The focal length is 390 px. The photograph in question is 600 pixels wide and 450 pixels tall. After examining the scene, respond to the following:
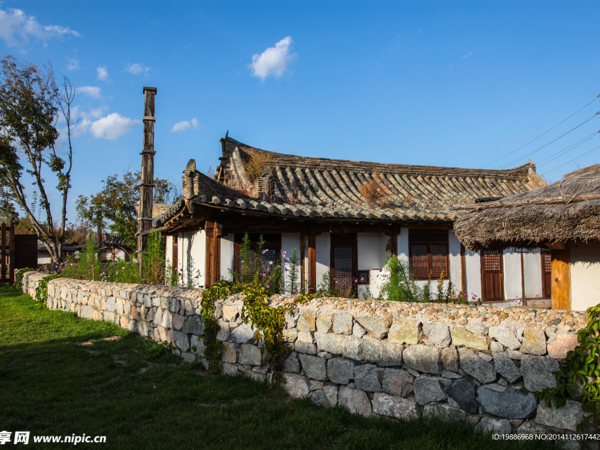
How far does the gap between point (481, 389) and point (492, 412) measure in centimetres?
18

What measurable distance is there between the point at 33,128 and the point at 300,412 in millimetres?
17884

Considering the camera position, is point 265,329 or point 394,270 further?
point 394,270

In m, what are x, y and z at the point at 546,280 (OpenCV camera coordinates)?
(7.43, 1.67, 11.64)

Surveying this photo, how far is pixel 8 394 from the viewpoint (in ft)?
14.1

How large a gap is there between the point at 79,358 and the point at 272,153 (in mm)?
8109

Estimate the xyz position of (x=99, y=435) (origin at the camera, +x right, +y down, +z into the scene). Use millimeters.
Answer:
(-1816, 1911, 3542)

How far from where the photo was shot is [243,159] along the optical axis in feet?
37.7

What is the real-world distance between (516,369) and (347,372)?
158cm

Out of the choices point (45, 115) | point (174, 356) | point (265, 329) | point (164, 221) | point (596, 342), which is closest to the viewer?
point (596, 342)

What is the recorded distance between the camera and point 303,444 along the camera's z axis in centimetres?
337

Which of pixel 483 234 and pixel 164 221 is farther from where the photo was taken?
pixel 164 221

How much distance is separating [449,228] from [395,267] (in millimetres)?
2301

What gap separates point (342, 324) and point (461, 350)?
119 centimetres

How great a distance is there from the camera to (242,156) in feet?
38.0

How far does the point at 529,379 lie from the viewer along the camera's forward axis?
3060 millimetres

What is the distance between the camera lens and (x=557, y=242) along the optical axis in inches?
219

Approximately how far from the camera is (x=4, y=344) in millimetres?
6303

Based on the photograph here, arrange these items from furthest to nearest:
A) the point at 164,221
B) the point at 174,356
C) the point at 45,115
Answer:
the point at 45,115 → the point at 164,221 → the point at 174,356

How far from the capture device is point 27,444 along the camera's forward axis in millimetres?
3394

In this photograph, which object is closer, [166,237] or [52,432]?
[52,432]

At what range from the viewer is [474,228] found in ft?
20.1

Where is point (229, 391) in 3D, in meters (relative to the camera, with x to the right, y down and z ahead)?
(-0.82, 1.92, 4.51)
